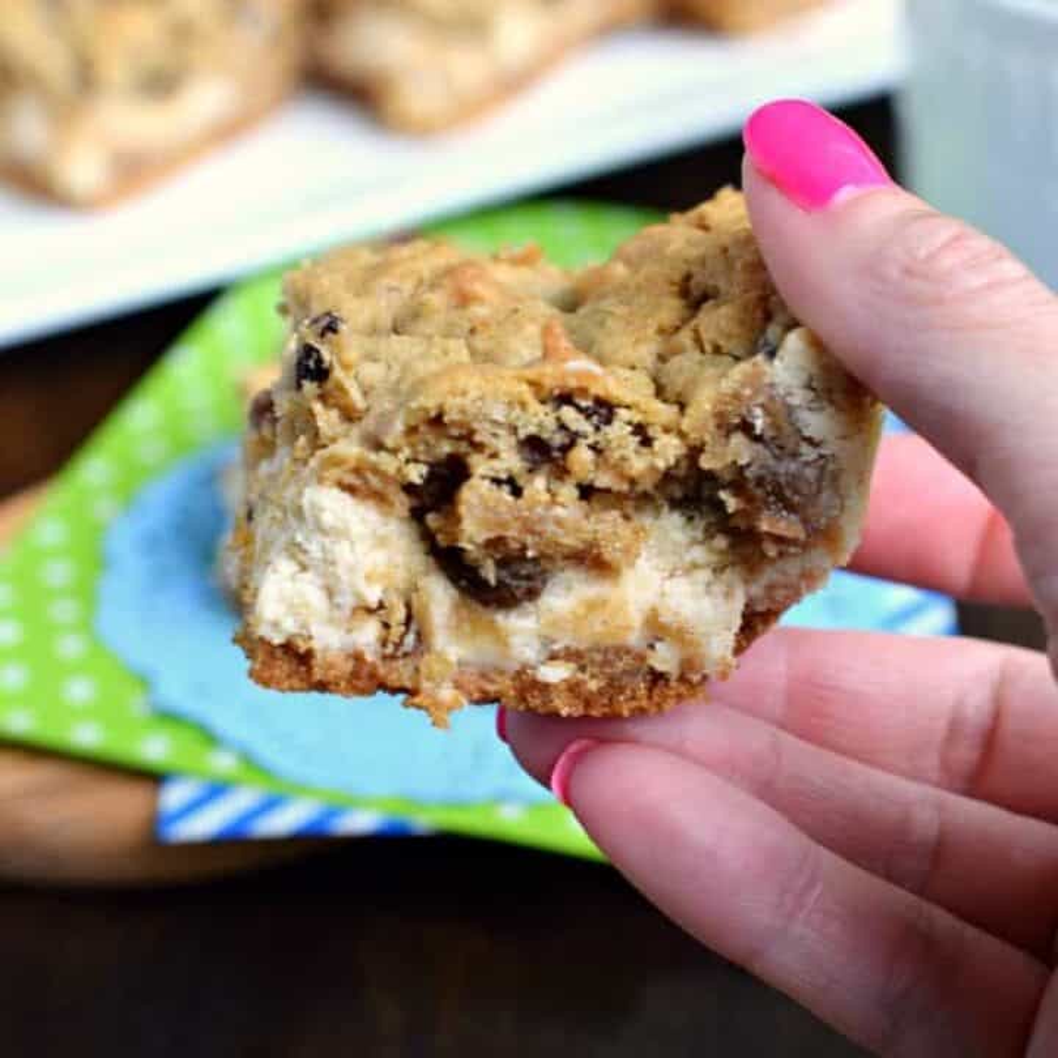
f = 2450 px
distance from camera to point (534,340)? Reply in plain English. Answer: Somewhere near 9.3 inches.
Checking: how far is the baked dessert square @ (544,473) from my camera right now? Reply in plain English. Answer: The depth is 9.1 inches.
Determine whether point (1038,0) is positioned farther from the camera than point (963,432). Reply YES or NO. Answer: YES
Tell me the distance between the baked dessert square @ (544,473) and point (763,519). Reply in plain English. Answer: It comes to 0.9 inches.
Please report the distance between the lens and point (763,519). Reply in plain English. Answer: Roughly 9.3 inches.
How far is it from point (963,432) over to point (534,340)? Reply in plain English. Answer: Roughly 1.7 inches.
